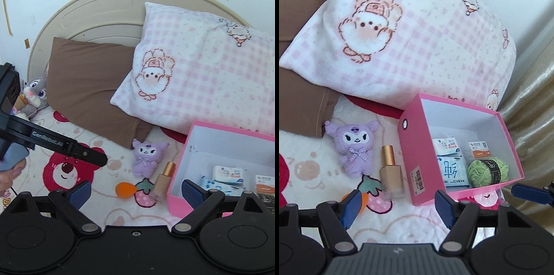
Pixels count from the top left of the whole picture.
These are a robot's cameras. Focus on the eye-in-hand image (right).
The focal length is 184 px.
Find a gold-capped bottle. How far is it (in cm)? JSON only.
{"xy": [391, 178], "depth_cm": 34.0}
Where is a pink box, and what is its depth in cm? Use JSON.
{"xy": [415, 156], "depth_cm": 35.2}
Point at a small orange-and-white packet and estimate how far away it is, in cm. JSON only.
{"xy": [480, 149], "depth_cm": 47.1}
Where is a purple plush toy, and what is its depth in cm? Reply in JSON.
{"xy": [356, 149], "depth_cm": 32.5}
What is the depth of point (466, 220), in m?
0.079
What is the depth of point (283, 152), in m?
0.292
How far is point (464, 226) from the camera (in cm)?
7.3
